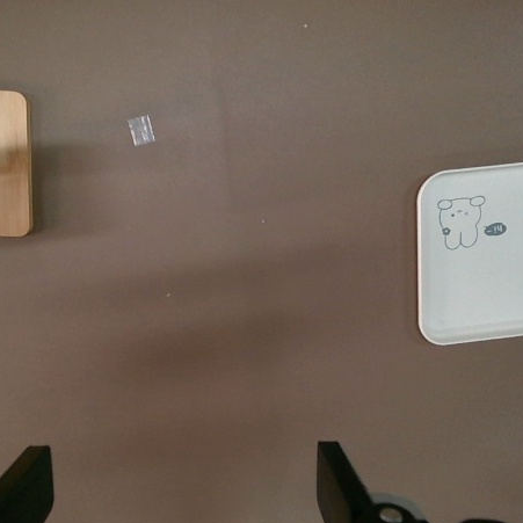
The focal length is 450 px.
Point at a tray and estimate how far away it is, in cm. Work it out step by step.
Location: (499, 226)
Edges: (500, 166), (500, 338)
Apparent size = 338 - 166 = 172 px
Real size ~ 21.9 cm
Distance = focal length * real size / apparent size = 450 * 21.9 / 172 = 57.3 cm
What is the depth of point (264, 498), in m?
0.617
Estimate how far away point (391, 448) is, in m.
0.611
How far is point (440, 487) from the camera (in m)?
0.627
